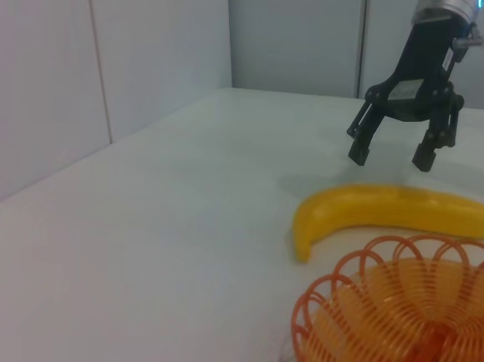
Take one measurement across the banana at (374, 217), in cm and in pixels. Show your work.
Actual size: about 16.7 cm
Edges: (293, 228), (481, 203)
Size in pixels = sqrt((481 - 293)^2 + (228 - 203)^2) = 190 px
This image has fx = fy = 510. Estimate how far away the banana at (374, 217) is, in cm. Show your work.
Depth = focal length * actual size / size in pixels = 510 * 16.7 / 190 = 44.8 cm
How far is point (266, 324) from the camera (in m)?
0.351
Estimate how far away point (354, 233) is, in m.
0.461
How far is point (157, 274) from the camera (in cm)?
40.8
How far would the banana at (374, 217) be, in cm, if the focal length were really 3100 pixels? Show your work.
Depth = focal length * actual size / size in pixels = 3100 * 16.7 / 190 = 272.5 cm
